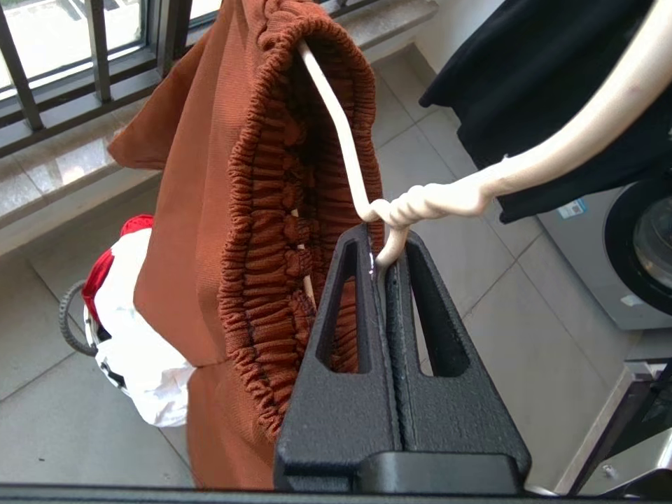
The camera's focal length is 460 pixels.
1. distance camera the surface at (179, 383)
80.0 centimeters
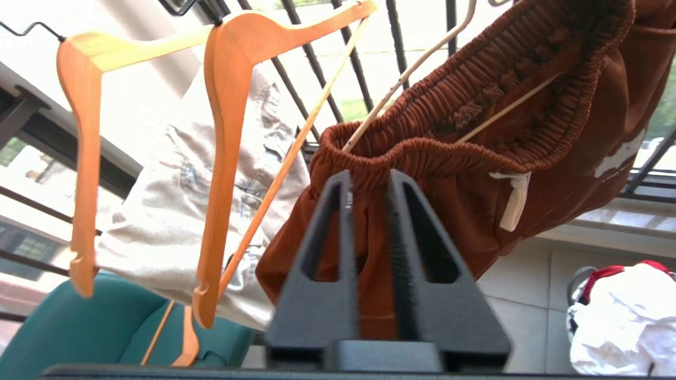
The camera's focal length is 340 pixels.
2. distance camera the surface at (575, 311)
96.1 centimeters
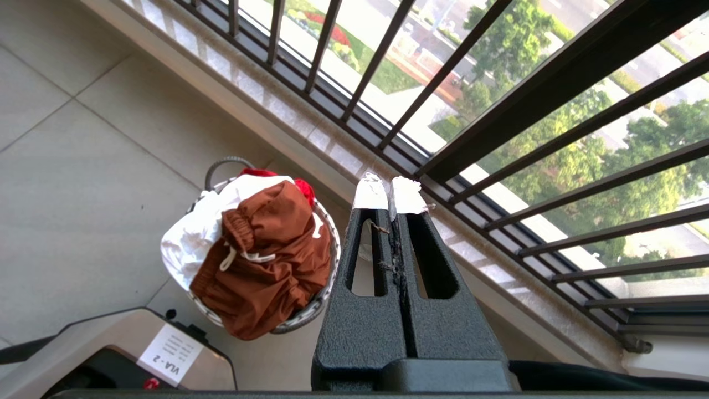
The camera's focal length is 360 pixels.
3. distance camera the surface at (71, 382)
77.0 centimeters
